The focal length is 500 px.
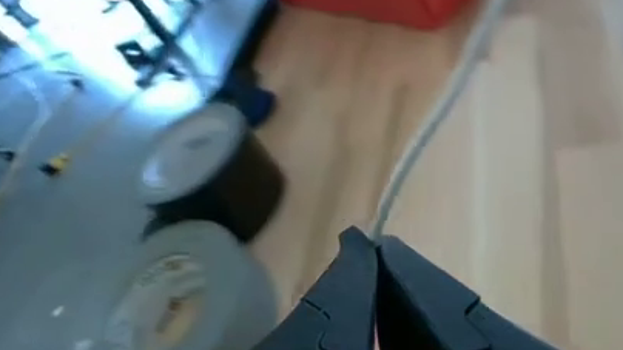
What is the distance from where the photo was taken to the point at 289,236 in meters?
0.39

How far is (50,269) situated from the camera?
78.59 inches

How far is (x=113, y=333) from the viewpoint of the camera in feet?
1.12

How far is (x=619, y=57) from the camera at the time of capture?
0.36 meters

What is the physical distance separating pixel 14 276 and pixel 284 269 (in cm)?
213.1

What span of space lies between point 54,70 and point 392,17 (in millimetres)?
3817

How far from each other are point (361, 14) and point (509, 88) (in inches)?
8.54

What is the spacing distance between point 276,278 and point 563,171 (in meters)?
0.21

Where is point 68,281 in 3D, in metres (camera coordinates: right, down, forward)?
(-0.915, 0.402, 1.881)

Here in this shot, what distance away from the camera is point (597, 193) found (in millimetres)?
298

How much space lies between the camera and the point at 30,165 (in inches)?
110.14

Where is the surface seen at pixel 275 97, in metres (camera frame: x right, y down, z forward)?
(-0.038, -0.080, 0.525)

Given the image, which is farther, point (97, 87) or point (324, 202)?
point (97, 87)

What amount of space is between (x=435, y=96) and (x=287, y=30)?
27.0 centimetres

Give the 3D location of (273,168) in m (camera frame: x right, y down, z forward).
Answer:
(-0.032, -0.005, 0.423)

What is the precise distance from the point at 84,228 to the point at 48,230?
0.25 m

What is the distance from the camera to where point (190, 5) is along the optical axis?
3288 millimetres

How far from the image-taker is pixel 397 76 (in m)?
0.46

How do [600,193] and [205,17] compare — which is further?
[205,17]

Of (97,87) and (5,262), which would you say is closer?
(5,262)

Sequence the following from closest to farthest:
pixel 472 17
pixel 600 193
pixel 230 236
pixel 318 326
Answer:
pixel 318 326, pixel 600 193, pixel 230 236, pixel 472 17

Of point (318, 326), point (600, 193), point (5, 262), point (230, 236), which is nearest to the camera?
point (318, 326)

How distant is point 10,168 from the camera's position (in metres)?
2.90
